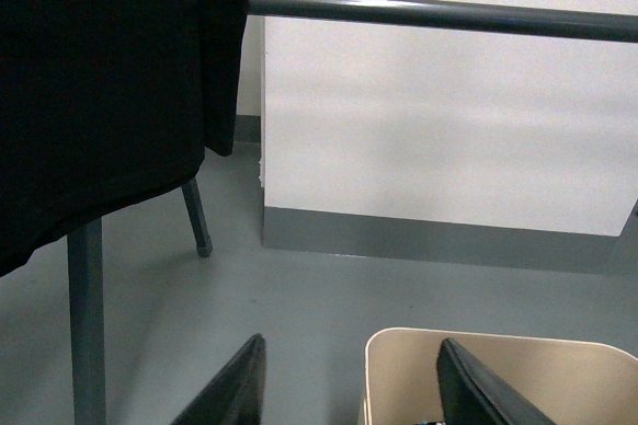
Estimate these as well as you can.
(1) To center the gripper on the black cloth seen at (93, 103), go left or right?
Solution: Left.
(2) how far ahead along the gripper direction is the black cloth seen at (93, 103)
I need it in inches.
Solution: 10.9 inches.
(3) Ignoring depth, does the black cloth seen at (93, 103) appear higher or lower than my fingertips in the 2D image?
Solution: Higher.
